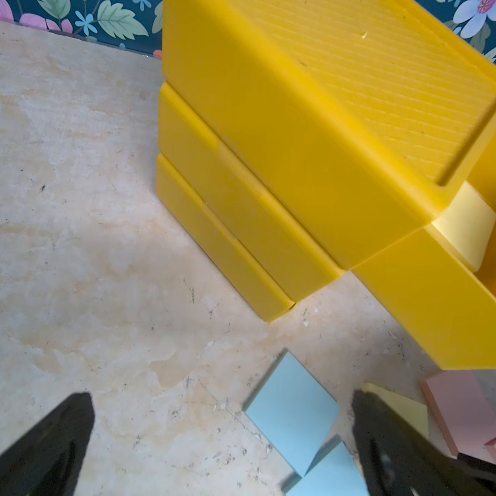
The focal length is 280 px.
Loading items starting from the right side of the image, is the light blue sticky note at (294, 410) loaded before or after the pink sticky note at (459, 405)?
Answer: after
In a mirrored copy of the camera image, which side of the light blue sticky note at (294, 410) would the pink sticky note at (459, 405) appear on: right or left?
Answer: left
